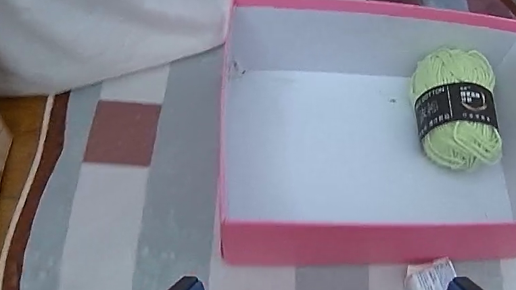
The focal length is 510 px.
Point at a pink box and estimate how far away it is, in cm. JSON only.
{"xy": [384, 242], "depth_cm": 36.6}
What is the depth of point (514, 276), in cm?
44.7
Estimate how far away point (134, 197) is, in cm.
41.9
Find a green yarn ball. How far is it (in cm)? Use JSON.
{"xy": [456, 118], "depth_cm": 42.4}
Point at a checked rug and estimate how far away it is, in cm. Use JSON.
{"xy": [113, 191], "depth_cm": 41.8}
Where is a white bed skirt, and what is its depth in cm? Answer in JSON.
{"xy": [100, 22], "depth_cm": 41.4}
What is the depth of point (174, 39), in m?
0.463
